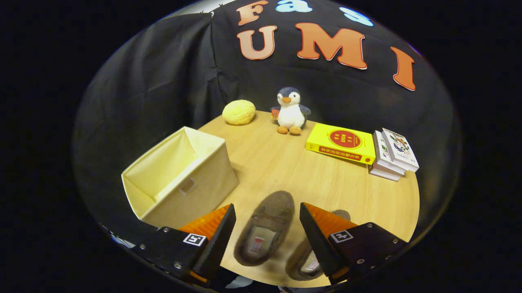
Input: Set the gripper width for the yellow bun-shaped toy: how wide is it in centimeters? Return JSON.
Output: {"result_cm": 15.7}
Input: Would you say the yellow bun-shaped toy or the box at pixel (341, 143) is farther from the camera? Return JSON.
Output: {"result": "yellow bun-shaped toy"}
